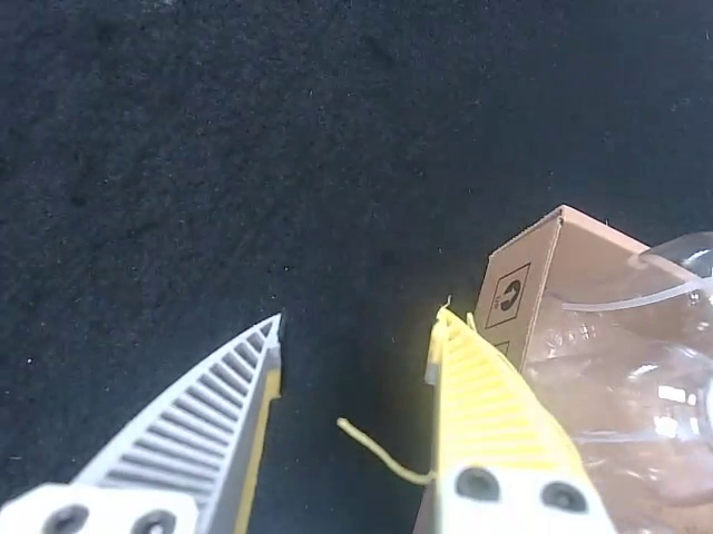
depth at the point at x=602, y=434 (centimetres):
20.1
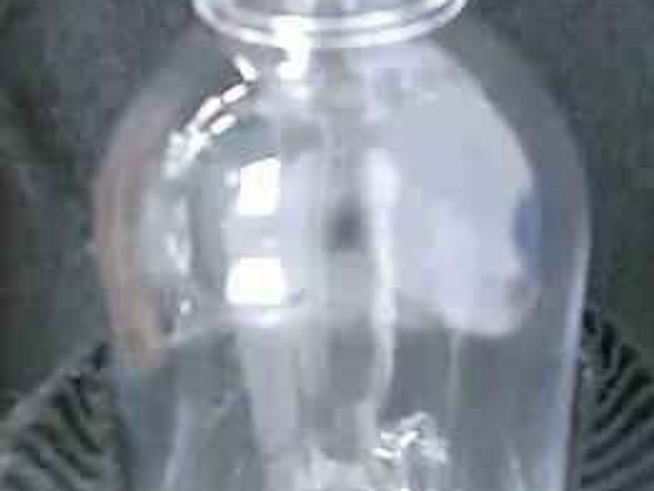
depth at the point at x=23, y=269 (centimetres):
16.9
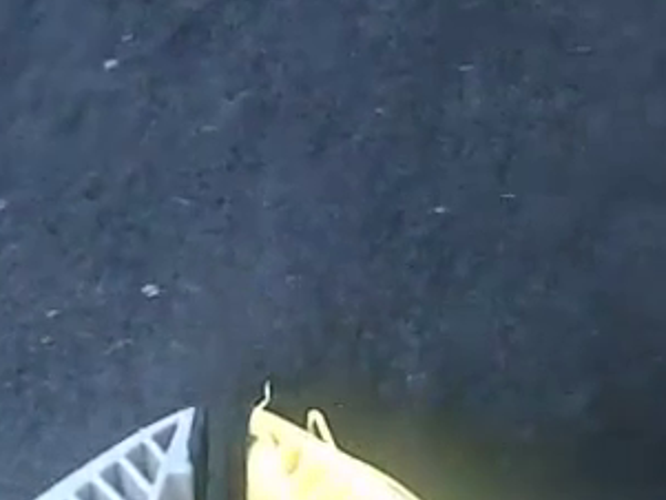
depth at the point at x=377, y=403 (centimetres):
13.4
